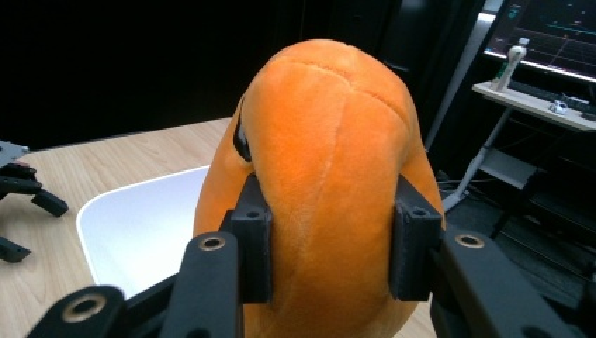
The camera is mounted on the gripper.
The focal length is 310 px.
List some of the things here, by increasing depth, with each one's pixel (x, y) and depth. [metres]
1. white plastic tray: [135, 237]; 0.308 m
2. black keyboard: [588, 111]; 1.274 m
3. white bottle: [502, 79]; 1.282 m
4. black chair: [560, 195]; 1.324 m
5. computer monitor: [561, 34]; 1.390 m
6. white desk: [515, 172]; 1.617 m

